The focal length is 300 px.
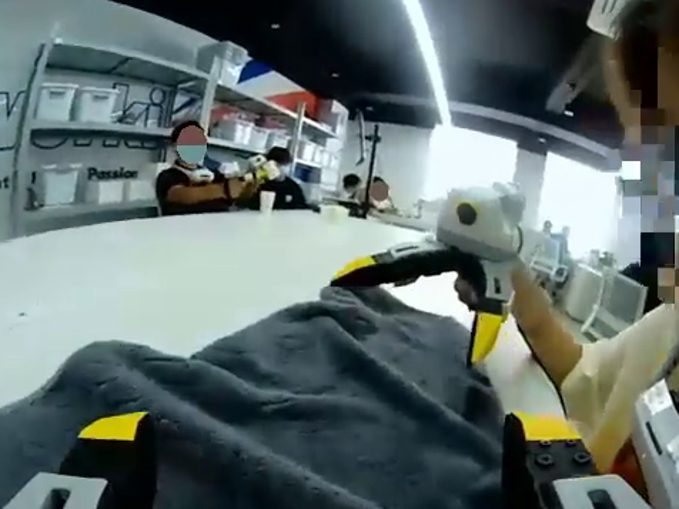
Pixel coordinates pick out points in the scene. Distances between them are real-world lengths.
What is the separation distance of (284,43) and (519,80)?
3.206m

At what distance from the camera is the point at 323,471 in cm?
14.4

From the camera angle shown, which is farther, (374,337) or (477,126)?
(477,126)

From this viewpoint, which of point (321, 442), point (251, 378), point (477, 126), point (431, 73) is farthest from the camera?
point (477, 126)

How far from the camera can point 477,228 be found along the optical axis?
26.6 cm

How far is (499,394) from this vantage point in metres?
0.255

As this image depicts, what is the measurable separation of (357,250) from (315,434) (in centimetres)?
71.2

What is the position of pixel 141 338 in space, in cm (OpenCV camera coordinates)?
(-19.7, 7.9, 24.6)

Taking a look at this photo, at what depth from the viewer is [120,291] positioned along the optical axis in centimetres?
33.3

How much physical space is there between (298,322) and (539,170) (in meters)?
6.145

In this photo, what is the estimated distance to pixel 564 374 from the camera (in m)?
0.300

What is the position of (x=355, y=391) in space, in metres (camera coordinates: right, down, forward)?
(0.014, 0.112, 0.230)

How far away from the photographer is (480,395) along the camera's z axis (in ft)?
0.783

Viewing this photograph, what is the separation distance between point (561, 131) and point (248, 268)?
217.96 inches

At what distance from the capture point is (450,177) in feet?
18.236

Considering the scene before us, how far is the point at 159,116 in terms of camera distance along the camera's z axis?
2.385 meters

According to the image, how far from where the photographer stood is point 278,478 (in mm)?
128

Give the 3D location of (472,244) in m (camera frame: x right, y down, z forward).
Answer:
(0.131, -0.012, 0.278)

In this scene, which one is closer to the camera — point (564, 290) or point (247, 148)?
point (247, 148)

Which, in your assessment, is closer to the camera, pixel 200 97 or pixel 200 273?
pixel 200 273

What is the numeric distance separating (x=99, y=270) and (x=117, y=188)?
1.903 meters

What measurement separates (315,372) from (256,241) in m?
0.573

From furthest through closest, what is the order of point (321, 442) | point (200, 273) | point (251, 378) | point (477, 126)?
point (477, 126) → point (200, 273) → point (251, 378) → point (321, 442)
